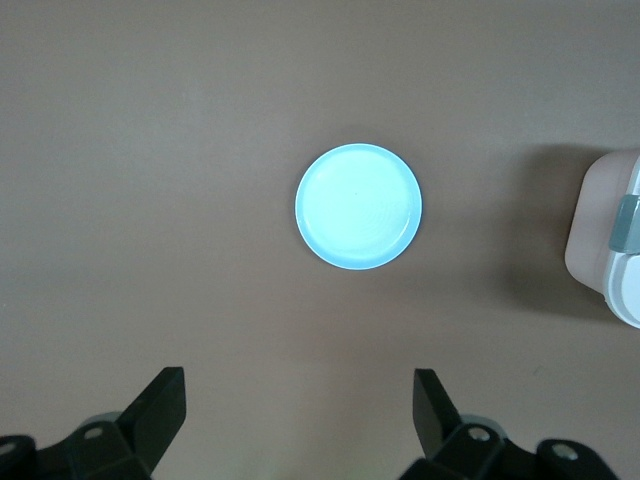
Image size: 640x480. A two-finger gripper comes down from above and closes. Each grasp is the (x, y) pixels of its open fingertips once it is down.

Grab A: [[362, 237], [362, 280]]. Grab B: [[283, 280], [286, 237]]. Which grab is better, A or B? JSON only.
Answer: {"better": "A", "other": "misses"}

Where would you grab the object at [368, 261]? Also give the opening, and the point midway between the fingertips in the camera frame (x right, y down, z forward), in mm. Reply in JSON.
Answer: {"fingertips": [[375, 226], [398, 260]], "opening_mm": 65, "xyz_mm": [98, -1, 596]}

